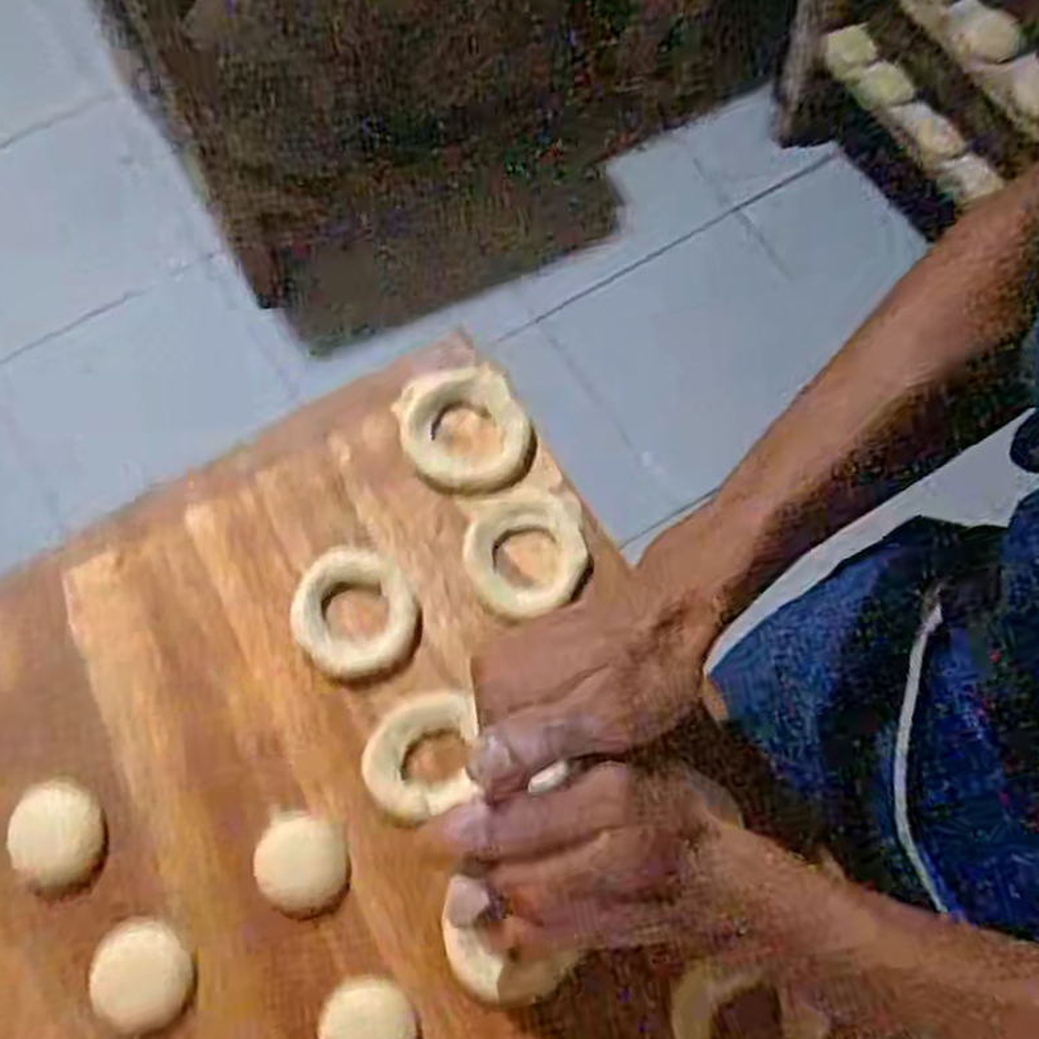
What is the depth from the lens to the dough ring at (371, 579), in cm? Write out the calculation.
Opposite edges: (353, 546), (353, 683)
Real span parallel to the image plane: about 6.6 cm
Apparent span = 683 - 546 = 137 px
Focal length: about 1020 px
Distance = focal length * real span / apparent span = 1020 * 6.6 / 137 = 49.1 cm
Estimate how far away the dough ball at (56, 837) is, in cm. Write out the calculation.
Opposite edges: (56, 779), (56, 894)
Real span parallel to the image plane: about 5.2 cm
Apparent span = 894 - 779 = 115 px
Distance = focal length * real span / apparent span = 1020 * 5.2 / 115 = 46.1 cm
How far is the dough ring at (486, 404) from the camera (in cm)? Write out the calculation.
Opposite edges: (398, 430), (535, 430)
Real span parallel to the image plane: about 6.9 cm
Apparent span = 535 - 398 = 137 px
Distance = focal length * real span / apparent span = 1020 * 6.9 / 137 = 51.4 cm
